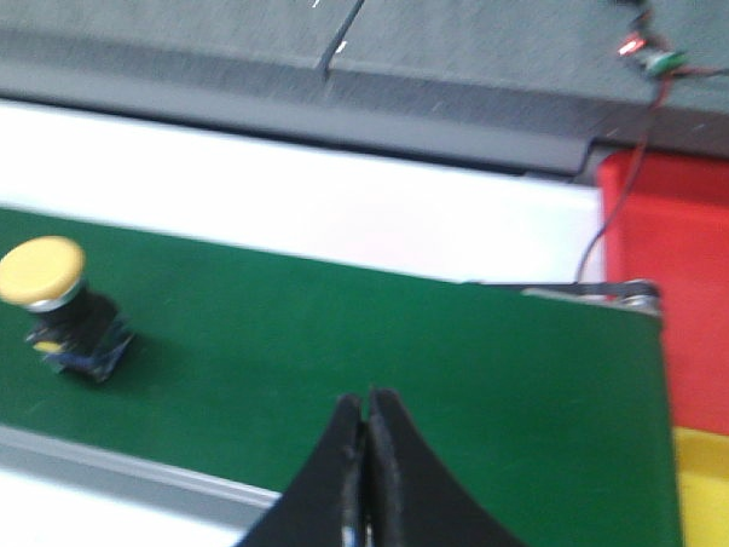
> Is there more horizontal room between the yellow button at (41, 269) and the left edge of the photo than between it and the right edge?
no
> Gust hitting the yellow button at (41, 269) on its outward-facing side: would it move right or left in the photo?
right
